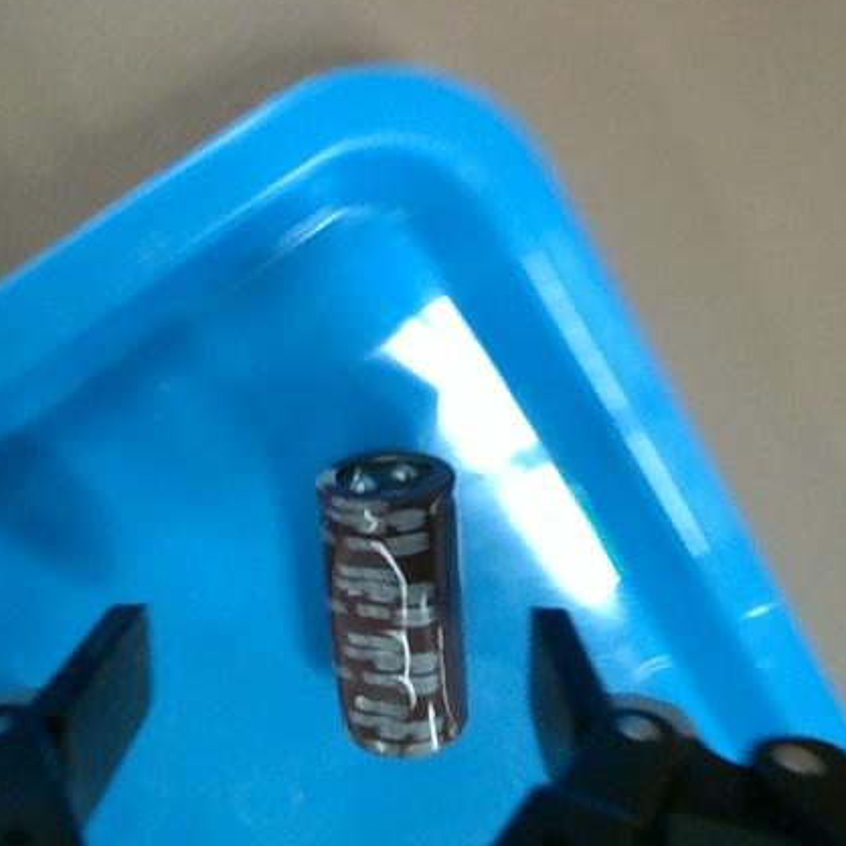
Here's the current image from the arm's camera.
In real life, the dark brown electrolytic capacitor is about 63 mm long.
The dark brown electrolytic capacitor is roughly 26 mm across.
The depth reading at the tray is 163 mm.
